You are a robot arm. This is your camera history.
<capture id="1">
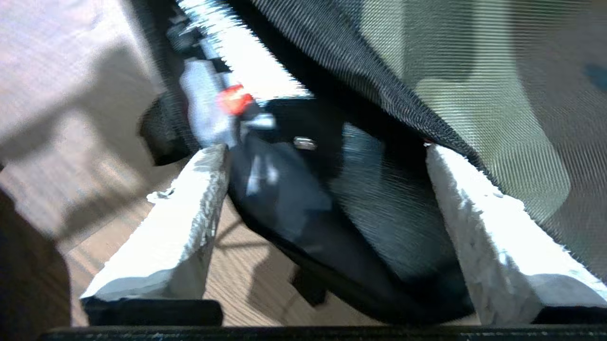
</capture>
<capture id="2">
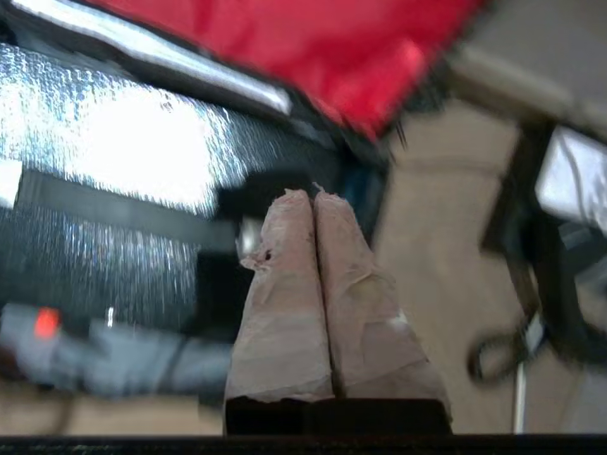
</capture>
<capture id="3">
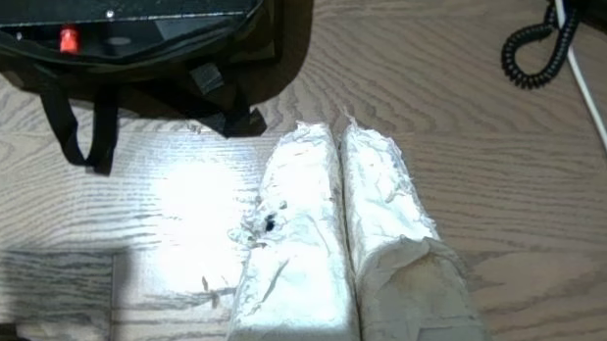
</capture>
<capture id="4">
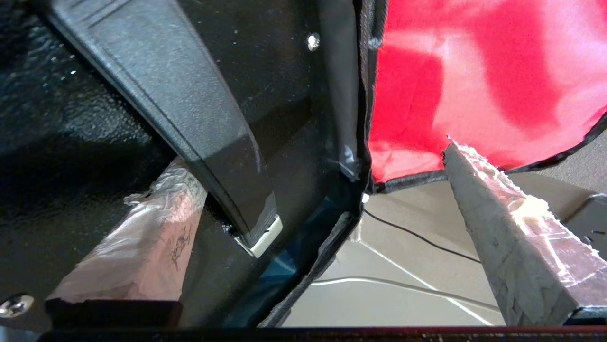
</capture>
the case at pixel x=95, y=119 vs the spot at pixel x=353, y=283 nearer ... the case at pixel x=95, y=119
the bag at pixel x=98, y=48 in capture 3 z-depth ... 59 cm
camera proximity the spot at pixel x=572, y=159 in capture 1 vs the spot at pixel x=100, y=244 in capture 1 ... the spot at pixel x=572, y=159 in capture 1
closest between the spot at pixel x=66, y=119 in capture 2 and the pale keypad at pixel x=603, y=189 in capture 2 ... the spot at pixel x=66, y=119 in capture 2
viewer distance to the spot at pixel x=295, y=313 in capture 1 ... 38 cm
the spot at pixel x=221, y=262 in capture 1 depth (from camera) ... 36 cm
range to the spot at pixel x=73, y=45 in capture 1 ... 30 cm
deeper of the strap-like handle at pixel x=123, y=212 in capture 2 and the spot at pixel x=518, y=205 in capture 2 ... the spot at pixel x=518, y=205 in capture 2
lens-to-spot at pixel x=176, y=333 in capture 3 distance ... 67 cm
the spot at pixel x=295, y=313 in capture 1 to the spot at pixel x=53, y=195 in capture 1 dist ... 31 cm
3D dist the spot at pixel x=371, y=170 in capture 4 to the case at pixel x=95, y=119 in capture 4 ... 19 cm
